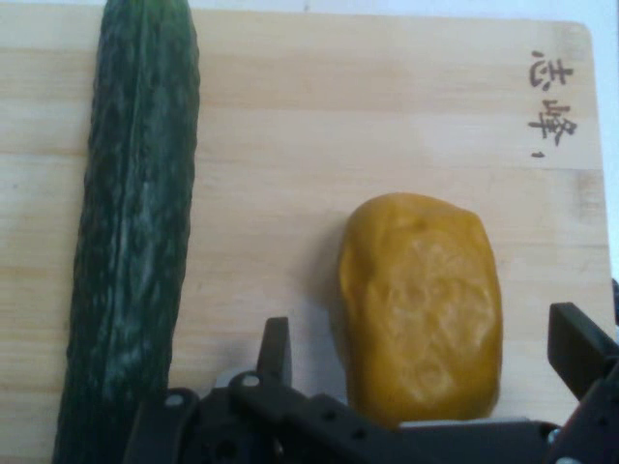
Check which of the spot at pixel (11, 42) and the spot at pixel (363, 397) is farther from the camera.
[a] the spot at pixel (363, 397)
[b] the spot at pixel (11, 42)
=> b
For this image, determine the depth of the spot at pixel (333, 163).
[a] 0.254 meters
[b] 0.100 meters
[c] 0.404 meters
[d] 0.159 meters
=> a
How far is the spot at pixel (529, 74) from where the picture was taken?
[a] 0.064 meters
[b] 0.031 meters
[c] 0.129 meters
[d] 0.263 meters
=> d
